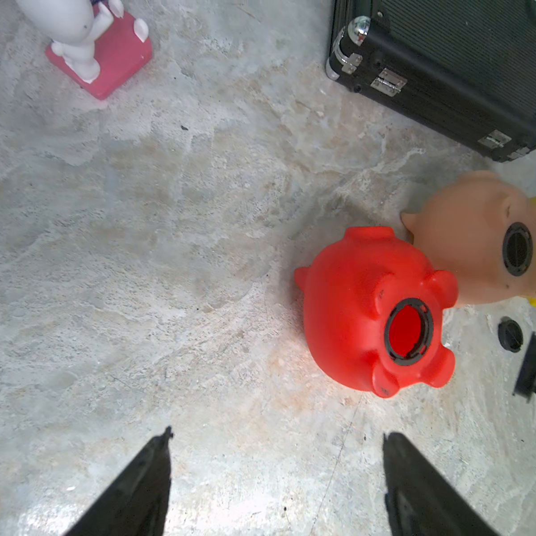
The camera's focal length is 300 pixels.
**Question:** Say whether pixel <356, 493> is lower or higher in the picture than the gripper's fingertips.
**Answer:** lower

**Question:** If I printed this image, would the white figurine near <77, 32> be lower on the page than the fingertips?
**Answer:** nope

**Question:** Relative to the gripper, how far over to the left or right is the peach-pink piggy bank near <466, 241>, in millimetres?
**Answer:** 166 mm to the right

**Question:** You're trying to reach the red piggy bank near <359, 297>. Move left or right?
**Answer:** right

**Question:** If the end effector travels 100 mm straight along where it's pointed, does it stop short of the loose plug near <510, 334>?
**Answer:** yep

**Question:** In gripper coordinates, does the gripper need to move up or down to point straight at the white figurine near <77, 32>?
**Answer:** up

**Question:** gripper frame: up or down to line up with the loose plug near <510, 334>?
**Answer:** down

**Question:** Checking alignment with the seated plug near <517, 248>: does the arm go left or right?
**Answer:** right

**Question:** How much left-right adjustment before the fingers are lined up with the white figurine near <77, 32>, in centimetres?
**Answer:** 12.8 cm to the left

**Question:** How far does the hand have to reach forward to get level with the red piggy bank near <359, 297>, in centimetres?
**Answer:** 11.0 cm

